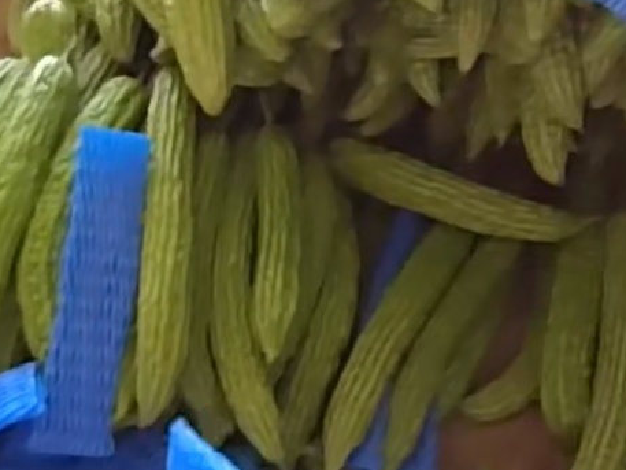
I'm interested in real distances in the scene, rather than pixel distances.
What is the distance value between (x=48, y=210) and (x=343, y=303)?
253mm

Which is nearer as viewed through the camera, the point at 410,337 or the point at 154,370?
the point at 154,370

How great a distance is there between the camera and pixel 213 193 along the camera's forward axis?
2.423 ft

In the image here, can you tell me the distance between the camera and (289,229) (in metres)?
0.73

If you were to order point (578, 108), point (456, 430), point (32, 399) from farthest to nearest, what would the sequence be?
1. point (456, 430)
2. point (578, 108)
3. point (32, 399)

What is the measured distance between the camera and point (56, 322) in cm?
66.7

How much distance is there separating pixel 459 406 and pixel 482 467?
0.172 feet

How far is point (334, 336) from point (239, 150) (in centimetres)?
17.3

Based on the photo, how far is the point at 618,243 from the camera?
80.1cm

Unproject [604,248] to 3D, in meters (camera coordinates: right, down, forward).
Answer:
(0.246, 0.011, 0.808)

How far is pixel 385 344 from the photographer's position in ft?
2.46

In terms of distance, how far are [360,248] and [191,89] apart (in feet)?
0.76

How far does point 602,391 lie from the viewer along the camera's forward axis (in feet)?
2.52

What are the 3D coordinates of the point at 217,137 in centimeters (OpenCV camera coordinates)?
(-7.9, -8.0, 75.7)

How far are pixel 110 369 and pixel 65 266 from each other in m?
0.08

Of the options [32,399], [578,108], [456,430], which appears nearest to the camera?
[32,399]

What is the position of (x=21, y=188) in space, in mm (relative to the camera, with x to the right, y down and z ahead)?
(-221, -35, 686)

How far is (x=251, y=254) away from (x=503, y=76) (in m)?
0.26

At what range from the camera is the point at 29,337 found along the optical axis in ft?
2.24

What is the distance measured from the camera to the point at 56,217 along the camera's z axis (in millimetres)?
688

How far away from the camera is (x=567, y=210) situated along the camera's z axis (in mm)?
830

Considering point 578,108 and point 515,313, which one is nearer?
point 578,108
